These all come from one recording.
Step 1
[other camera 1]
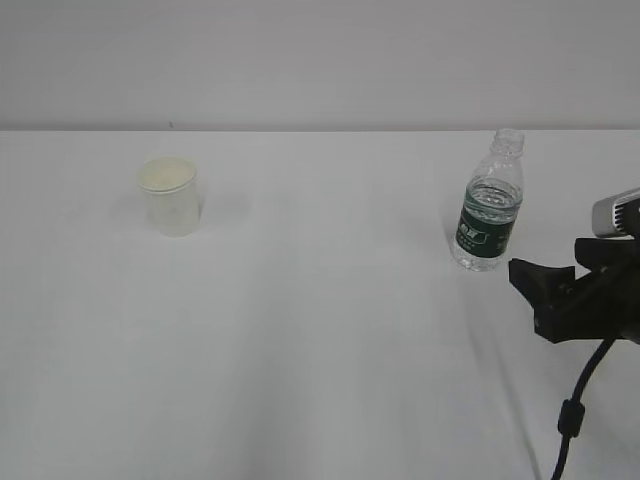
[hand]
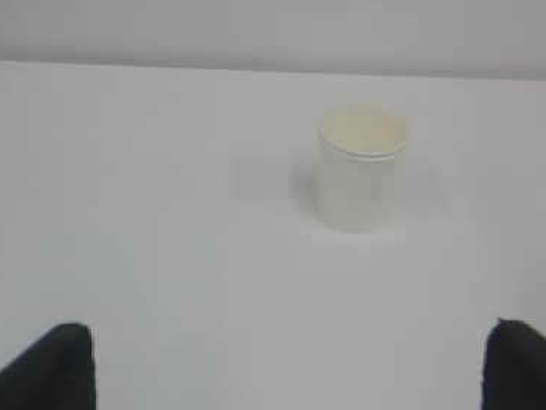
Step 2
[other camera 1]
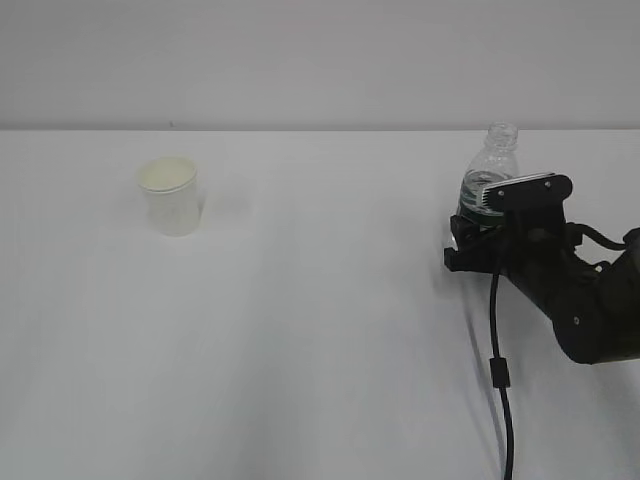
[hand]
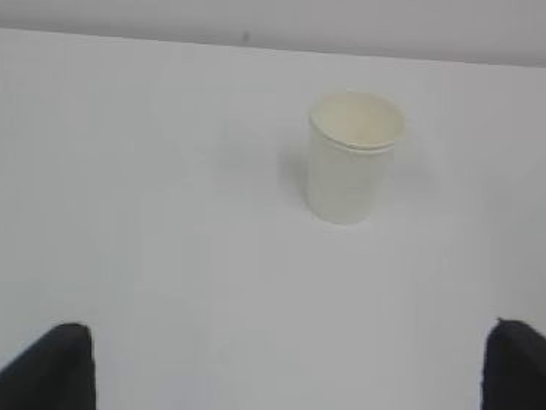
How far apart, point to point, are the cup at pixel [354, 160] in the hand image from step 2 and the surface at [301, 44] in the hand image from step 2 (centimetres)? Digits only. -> 29.0
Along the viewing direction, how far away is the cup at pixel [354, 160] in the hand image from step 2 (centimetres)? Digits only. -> 52.0
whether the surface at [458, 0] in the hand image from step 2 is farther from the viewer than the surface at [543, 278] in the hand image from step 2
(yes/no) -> Yes.
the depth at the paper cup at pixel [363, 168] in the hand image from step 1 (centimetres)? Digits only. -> 54.4
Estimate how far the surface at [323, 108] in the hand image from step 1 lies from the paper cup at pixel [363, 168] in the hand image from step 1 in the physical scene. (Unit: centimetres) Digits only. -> 20.4
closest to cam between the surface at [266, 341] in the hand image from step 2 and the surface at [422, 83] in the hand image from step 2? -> surface at [266, 341] in the hand image from step 2
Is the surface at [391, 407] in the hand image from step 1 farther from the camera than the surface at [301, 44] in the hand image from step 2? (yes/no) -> No.
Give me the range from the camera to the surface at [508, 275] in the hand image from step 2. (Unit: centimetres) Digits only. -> 54.4
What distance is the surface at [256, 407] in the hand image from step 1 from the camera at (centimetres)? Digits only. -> 45.3
